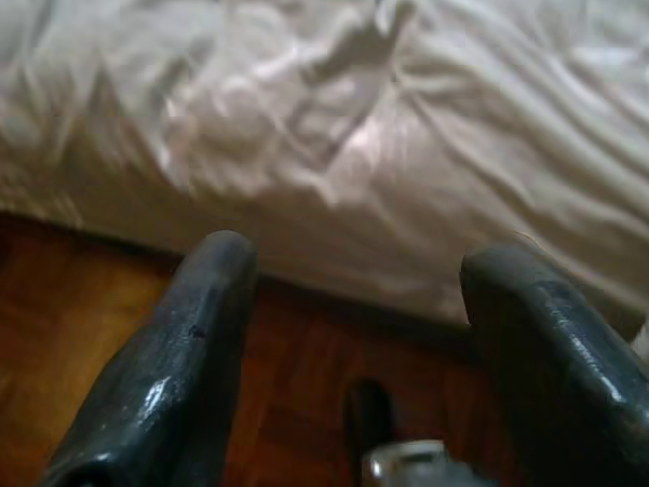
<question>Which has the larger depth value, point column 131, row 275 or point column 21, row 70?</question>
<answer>I think point column 131, row 275.</answer>
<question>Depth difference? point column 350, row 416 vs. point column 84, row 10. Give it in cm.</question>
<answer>About 30.4 cm further away.</answer>
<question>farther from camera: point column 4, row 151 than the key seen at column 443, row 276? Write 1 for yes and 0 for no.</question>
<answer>I can't tell, because I don't see any key.</answer>
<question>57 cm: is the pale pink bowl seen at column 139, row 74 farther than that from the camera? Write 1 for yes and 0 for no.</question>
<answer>No pale pink bowl in view, so I can't say.</answer>
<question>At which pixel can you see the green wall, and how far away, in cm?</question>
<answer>I don't see any green wall in this image.</answer>
